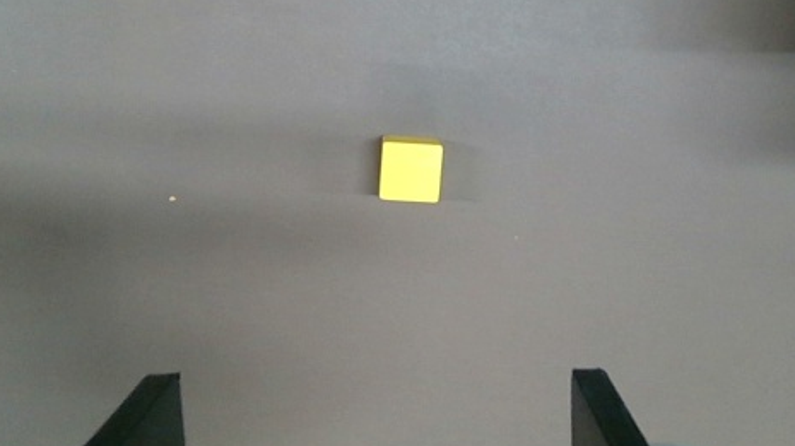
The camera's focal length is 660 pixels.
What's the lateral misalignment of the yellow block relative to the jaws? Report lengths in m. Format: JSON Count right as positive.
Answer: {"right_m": 0.006}
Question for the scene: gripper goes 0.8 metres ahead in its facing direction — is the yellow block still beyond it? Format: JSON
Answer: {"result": false}
